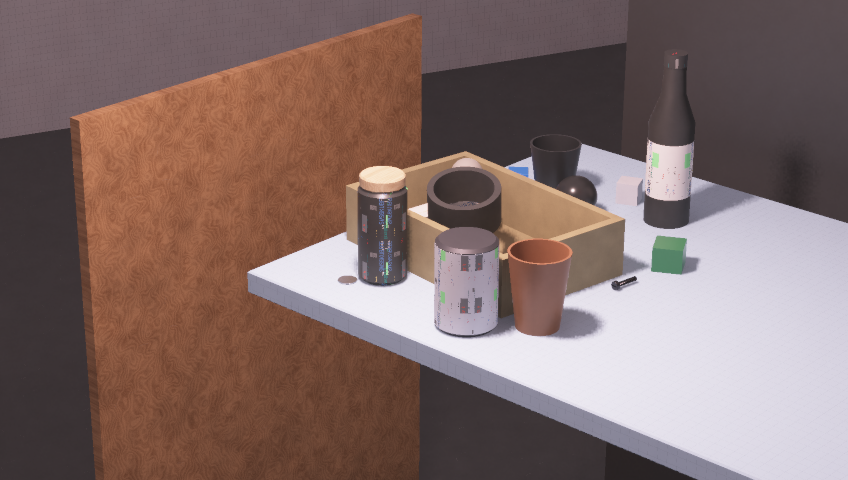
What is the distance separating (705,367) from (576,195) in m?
0.429

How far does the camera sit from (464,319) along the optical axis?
215.0cm

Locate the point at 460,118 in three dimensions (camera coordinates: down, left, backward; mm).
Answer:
(-365, -110, -5659)

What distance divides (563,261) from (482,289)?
0.319 ft

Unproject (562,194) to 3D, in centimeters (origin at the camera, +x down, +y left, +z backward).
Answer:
(-5.7, -17.4, -237.0)

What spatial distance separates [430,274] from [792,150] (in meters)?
0.667

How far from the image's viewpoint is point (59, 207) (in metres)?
4.991

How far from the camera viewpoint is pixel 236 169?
270.6cm

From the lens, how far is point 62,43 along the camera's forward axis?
214.85 inches

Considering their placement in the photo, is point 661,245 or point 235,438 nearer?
point 661,245

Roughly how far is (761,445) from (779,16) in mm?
885

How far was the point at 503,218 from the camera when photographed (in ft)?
8.084

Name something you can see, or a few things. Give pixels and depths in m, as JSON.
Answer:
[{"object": "cup", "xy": [538, 284], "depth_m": 2.133}, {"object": "block", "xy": [629, 190], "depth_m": 2.530}]

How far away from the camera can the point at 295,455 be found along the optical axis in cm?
297.8

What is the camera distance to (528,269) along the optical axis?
2127mm

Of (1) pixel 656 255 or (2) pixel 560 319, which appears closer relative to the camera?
(2) pixel 560 319

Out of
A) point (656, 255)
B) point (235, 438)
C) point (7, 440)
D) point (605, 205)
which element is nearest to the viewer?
point (656, 255)

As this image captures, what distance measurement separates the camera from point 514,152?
212.37 inches
